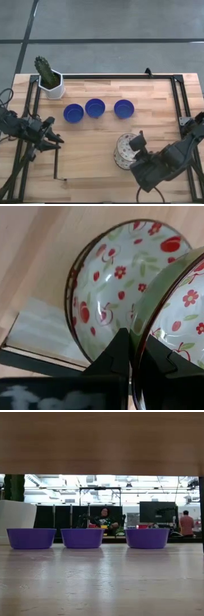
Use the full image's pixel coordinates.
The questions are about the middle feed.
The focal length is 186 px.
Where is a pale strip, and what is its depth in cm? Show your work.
Position in the image: (45, 333)
Opposite edges: (46, 356), (60, 309)
Size in pixels = sqrt((60 - 46)^2 + (356 - 309)^2) = 49 px
Real size ≈ 4.7 cm
Depth = focal length * real size / size in pixels = 186 * 4.7 / 49 = 17.8 cm
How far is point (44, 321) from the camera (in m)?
0.176
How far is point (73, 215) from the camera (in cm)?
17.6
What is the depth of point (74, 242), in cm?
17.9
